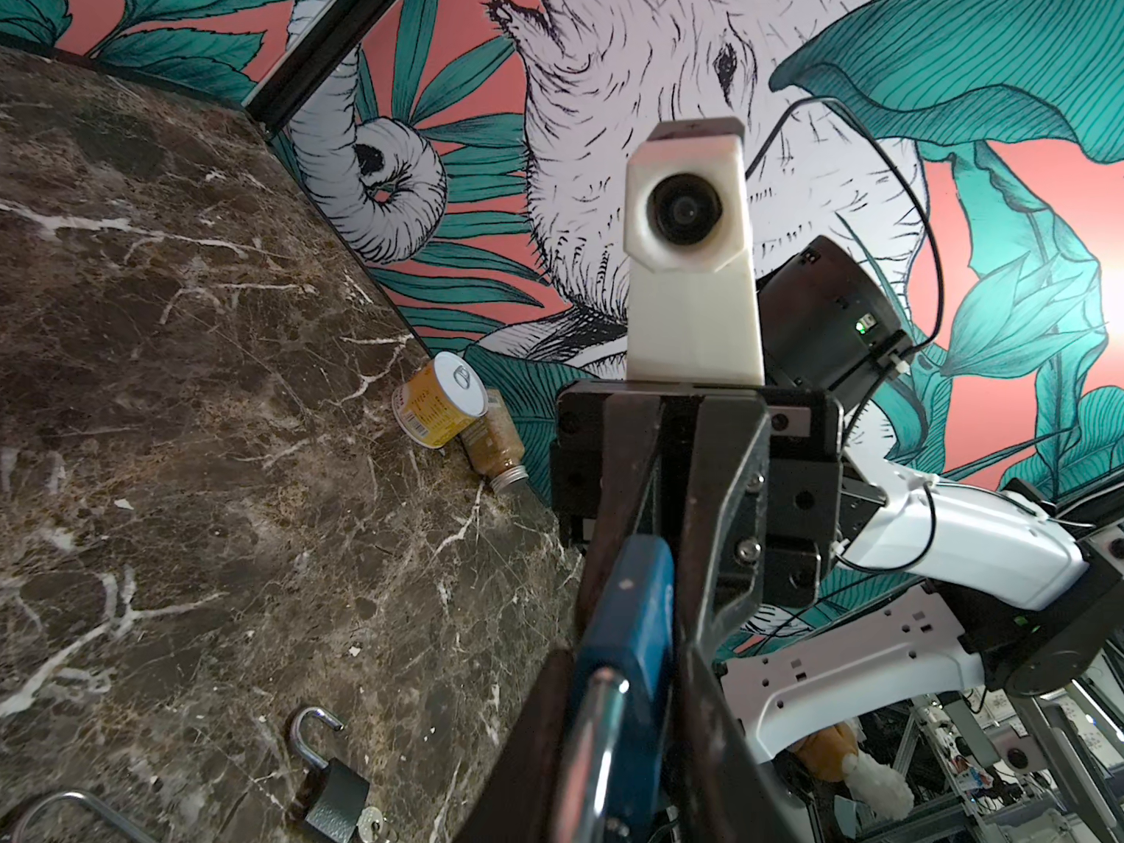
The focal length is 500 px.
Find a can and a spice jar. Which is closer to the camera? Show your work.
Can: at (439, 400), depth ≈ 49.2 cm
Spice jar: at (494, 446), depth ≈ 55.6 cm
Comparison: 49.2 < 55.6
Answer: can
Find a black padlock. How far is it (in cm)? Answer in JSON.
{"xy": [341, 789], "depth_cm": 27.9}
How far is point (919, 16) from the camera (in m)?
0.540
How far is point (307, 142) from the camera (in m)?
0.651
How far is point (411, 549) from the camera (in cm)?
43.1
